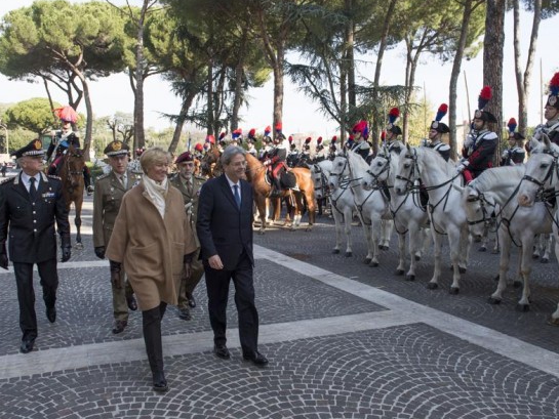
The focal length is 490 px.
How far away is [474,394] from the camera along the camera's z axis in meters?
3.80

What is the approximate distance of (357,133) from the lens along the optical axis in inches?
481

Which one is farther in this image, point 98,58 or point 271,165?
point 98,58

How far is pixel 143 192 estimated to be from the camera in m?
3.85

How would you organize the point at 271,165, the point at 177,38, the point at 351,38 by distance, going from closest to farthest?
the point at 271,165, the point at 351,38, the point at 177,38

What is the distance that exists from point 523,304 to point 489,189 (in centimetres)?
150

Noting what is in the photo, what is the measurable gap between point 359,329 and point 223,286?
5.93 ft

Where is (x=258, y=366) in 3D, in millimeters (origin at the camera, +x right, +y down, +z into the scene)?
(-179, 1369, 4293)

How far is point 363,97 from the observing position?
17966 mm

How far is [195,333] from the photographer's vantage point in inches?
204

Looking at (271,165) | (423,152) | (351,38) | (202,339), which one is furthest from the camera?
(351,38)

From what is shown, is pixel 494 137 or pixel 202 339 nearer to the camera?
pixel 202 339

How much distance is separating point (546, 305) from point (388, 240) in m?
4.54

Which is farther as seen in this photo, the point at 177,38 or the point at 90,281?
the point at 177,38

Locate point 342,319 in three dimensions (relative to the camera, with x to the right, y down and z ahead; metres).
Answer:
(0.73, 1.27, 5.72)

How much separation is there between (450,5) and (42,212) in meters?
23.5

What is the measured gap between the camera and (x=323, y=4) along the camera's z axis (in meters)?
20.1

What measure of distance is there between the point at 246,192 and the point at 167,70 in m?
29.3

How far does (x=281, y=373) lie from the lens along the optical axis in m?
4.16

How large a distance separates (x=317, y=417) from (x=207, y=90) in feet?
77.7

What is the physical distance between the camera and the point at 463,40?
60.2ft

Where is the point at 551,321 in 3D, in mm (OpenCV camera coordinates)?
(3076, 1265, 5601)

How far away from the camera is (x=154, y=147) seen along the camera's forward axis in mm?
4101
